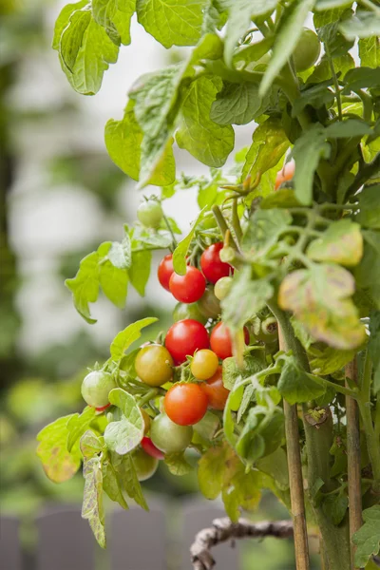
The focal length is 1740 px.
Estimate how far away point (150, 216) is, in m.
1.242
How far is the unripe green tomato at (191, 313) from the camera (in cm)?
122.6
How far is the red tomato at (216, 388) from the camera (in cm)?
117.6
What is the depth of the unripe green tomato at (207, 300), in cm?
120.4
